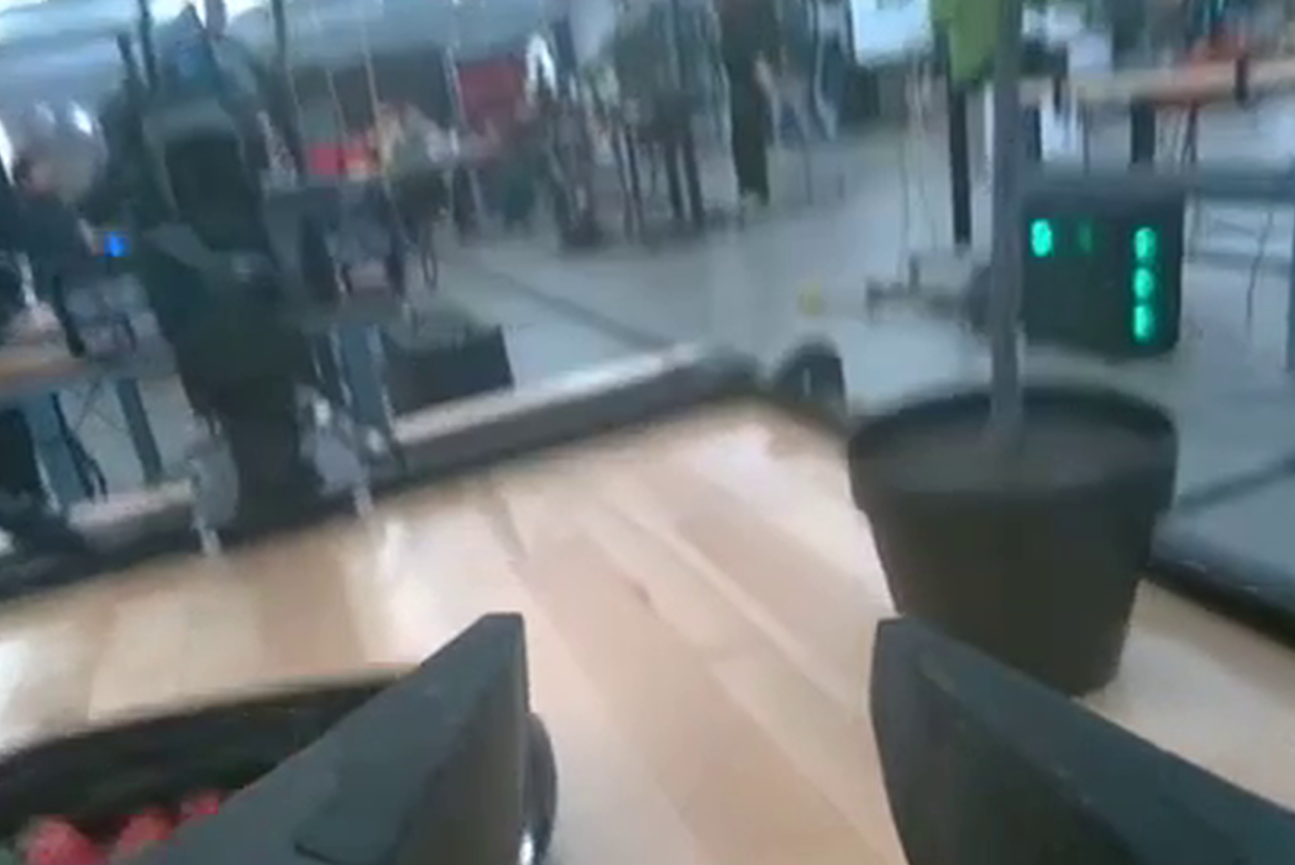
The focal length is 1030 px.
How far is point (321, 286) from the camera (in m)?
0.57
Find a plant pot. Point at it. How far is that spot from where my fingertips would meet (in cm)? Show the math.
Where the fingertips would meet: pixel (699, 701), depth ≈ 10.9 cm
Plant pot: pixel (1011, 524), depth ≈ 33.2 cm
Forward = object depth - fingertip depth = 33.2 - 10.9 = 22.3 cm
Right of the fingertips ≈ 12.3 cm
Down from the fingertips ≈ -1.9 cm
Distance = √(forward² + right² + down²) = √(22.3² + 12.3² + (-1.9)²) = 25.5 cm
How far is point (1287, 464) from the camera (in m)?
2.17
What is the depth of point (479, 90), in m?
3.95
